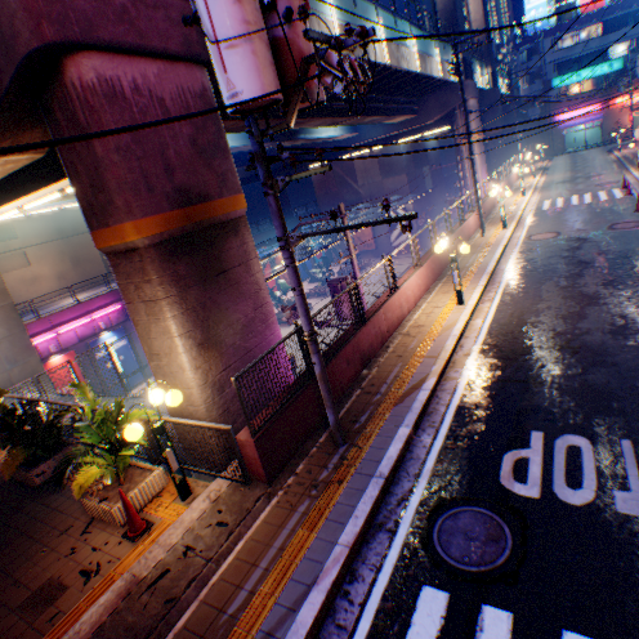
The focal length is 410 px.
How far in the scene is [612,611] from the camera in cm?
473

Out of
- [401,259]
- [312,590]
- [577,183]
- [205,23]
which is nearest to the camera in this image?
[205,23]

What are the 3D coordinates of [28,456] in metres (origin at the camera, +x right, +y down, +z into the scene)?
(-6.67, 3.11, 9.76)

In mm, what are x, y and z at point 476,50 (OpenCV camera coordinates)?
(14788, -25443, 37101)

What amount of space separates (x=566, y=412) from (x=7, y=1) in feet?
37.5

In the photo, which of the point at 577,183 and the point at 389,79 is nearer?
the point at 389,79

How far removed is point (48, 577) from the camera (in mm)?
6821

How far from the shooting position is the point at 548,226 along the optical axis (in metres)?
20.9

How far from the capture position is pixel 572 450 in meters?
6.94

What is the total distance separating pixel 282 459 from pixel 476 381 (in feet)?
15.3

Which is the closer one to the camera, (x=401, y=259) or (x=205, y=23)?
(x=205, y=23)

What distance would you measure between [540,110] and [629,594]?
65.2m

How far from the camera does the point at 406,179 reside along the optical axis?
45.5 meters

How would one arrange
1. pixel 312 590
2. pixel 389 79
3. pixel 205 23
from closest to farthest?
pixel 205 23, pixel 312 590, pixel 389 79

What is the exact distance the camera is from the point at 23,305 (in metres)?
42.7

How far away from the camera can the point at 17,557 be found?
24.4 feet

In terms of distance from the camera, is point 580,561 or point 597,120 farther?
point 597,120

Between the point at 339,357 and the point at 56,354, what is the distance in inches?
927

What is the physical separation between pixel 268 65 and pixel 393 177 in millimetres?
43902

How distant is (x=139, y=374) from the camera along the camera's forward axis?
30.8 m

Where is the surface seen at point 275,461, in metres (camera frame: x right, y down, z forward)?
(-0.82, 2.59, 7.80)

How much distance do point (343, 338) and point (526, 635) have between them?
6274 mm

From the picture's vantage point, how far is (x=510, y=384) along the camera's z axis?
906 centimetres
